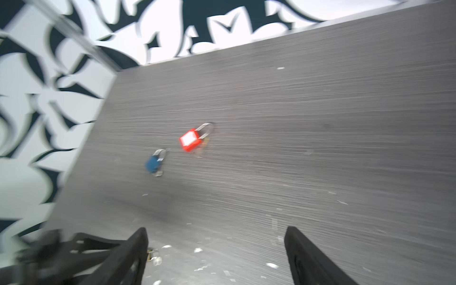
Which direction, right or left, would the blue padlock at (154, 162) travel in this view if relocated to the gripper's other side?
right
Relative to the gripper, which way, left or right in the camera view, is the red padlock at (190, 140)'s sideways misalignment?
left
